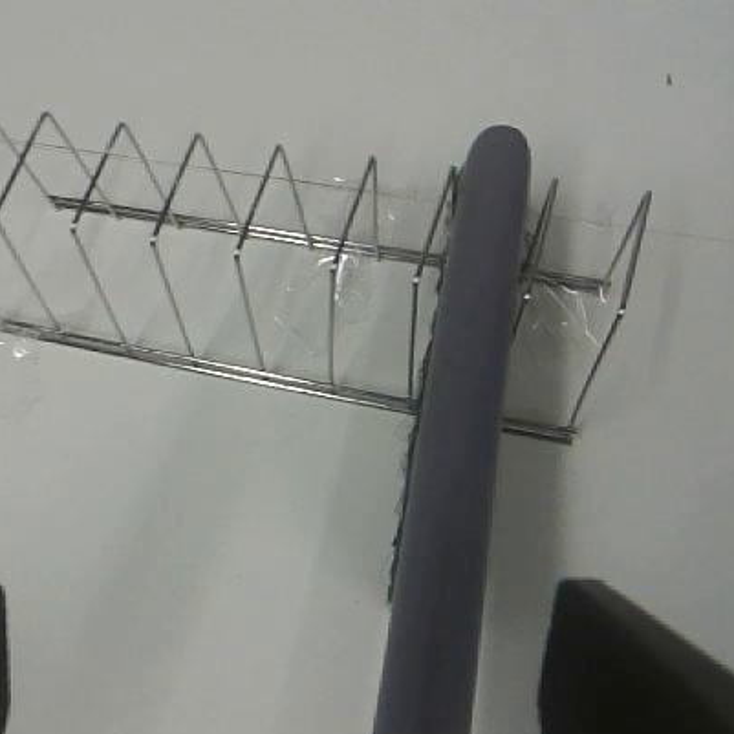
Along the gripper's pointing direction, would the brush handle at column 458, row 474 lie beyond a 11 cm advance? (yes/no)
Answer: Yes.
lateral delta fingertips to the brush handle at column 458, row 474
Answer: 0.064 m to the right.
